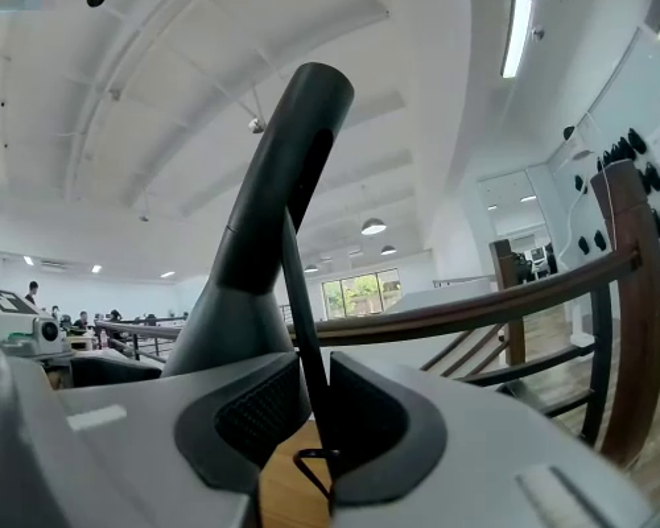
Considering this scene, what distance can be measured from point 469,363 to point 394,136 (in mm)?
4005

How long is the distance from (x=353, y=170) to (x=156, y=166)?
14.002ft

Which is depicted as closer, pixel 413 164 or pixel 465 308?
pixel 465 308

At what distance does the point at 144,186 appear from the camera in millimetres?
3017

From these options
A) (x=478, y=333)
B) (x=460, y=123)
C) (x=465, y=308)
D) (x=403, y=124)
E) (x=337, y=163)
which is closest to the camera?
(x=465, y=308)

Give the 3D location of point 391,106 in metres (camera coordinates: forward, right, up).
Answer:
(2.776, 1.079, 2.627)

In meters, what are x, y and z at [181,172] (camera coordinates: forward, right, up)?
(3.251, -3.033, 1.890)

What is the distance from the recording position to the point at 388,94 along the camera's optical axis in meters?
2.602

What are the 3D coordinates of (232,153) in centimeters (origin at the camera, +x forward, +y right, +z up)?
(326.8, -183.8, 212.3)

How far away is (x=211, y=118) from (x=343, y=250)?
5294 mm

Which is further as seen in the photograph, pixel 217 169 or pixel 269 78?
pixel 217 169

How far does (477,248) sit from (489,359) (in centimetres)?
167.3

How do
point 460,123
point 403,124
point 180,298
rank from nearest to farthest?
1. point 460,123
2. point 403,124
3. point 180,298

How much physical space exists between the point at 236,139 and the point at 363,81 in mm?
2311

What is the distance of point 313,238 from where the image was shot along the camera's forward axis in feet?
22.149

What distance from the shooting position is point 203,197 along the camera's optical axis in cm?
432.8

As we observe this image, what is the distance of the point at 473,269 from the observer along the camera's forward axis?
118.18 inches

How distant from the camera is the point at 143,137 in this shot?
2116 mm

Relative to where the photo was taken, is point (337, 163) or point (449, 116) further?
point (337, 163)

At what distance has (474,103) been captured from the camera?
43.14 inches

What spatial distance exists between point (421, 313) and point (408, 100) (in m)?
3.546

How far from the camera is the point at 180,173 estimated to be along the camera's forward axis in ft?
10.750

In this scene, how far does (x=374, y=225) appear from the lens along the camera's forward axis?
13.605 feet
